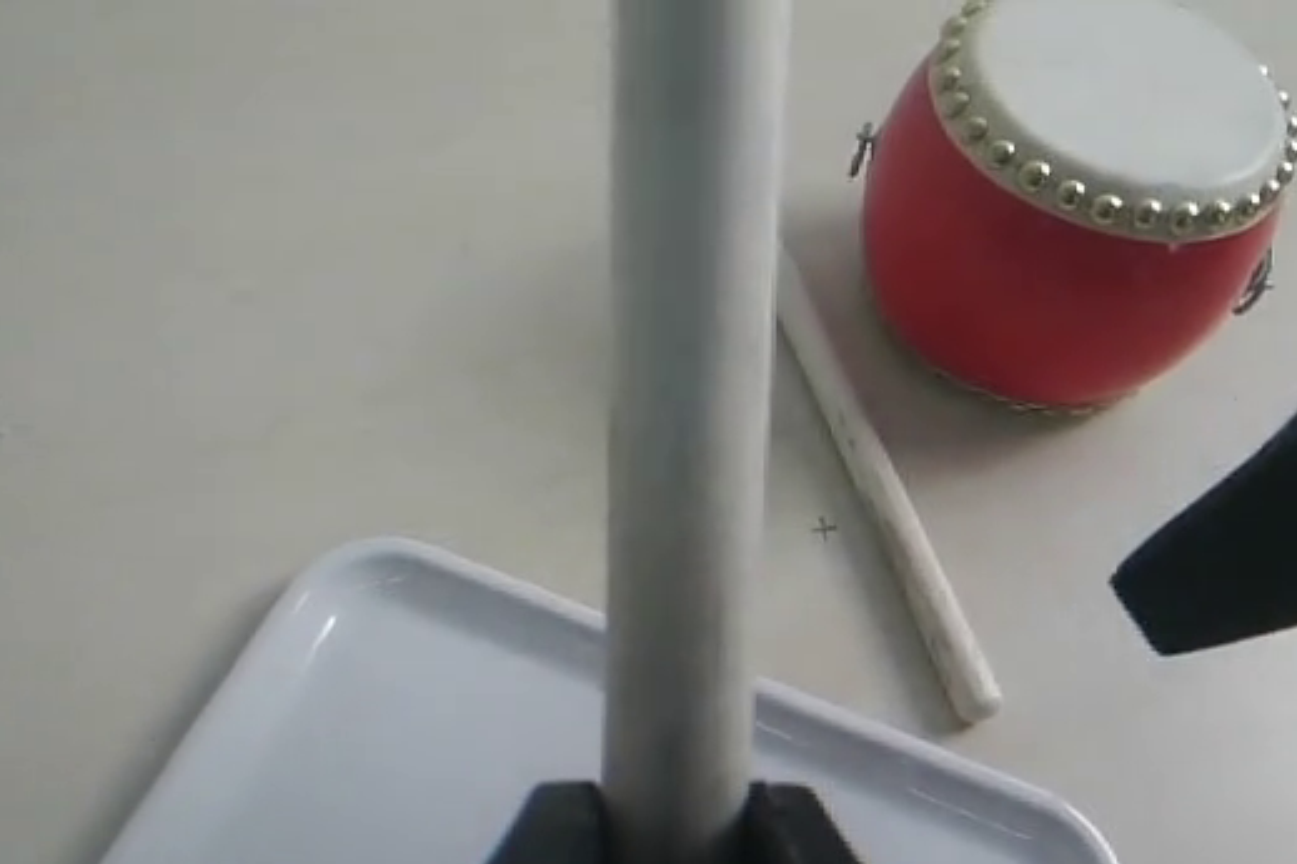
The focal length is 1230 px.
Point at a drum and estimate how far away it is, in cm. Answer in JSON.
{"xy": [1080, 176], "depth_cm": 37.5}
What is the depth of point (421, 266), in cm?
46.2
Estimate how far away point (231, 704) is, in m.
0.35
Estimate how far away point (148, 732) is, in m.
0.35
